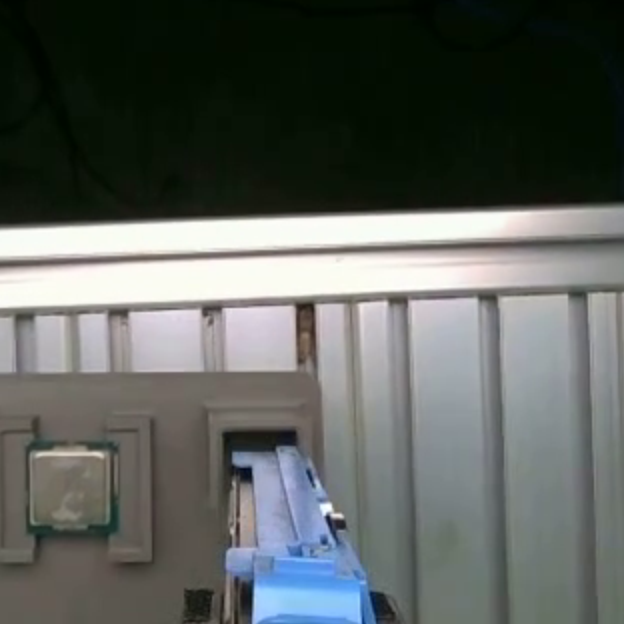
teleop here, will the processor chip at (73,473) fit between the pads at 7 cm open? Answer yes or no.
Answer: yes
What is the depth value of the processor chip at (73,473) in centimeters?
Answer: approximately 31.6 cm
